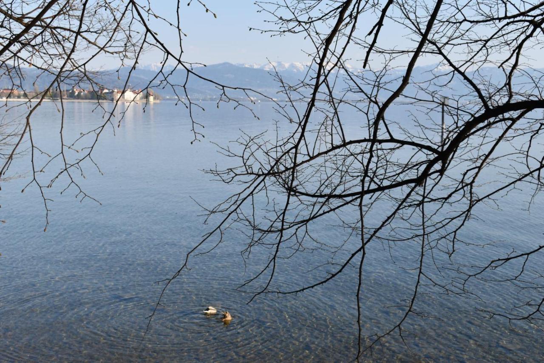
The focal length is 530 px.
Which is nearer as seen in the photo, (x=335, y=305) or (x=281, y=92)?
(x=281, y=92)

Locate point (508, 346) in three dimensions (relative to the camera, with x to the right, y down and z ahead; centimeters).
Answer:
(430, 300, 965)

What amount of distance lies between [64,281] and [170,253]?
282 centimetres

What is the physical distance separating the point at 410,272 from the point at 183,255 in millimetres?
5814

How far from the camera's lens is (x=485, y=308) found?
433 inches

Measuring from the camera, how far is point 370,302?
1133cm

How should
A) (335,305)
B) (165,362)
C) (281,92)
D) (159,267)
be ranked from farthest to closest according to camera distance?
(159,267) > (335,305) > (165,362) > (281,92)

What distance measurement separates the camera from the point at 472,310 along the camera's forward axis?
1115 centimetres

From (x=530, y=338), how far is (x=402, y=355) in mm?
2693

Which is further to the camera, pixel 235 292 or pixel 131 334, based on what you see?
pixel 235 292

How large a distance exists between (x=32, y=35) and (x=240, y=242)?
35.4ft

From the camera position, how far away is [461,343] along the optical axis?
9.75 m

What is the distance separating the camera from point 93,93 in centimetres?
436

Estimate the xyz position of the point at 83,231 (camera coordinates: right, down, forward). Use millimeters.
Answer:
(-5724, 1510, 16094)

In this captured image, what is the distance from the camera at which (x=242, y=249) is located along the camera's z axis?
14.4 metres

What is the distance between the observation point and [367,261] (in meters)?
13.7

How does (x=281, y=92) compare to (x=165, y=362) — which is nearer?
(x=281, y=92)

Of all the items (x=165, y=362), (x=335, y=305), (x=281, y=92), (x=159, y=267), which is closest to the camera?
(x=281, y=92)

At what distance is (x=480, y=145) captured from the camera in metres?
4.46

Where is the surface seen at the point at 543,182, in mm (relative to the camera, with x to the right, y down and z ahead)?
(2260, 11, 4414)

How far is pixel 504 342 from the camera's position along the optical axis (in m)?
9.79

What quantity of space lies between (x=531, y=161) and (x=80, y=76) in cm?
2520

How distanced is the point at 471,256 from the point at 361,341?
5938mm
